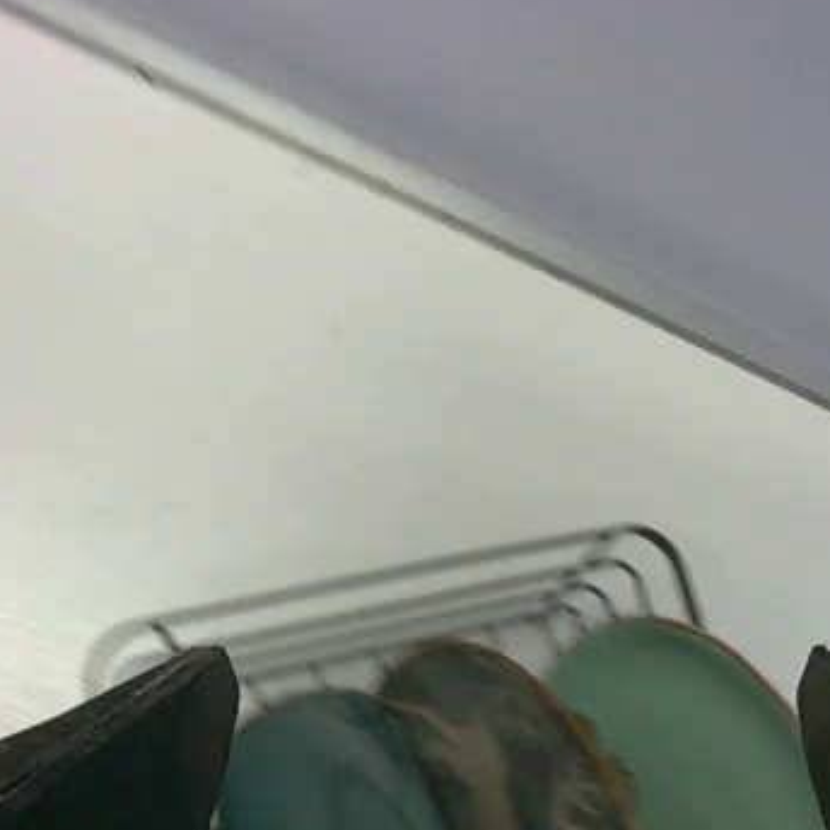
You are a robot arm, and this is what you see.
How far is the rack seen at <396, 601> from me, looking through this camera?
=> around 49.6cm
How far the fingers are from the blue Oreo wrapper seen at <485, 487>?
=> not in view
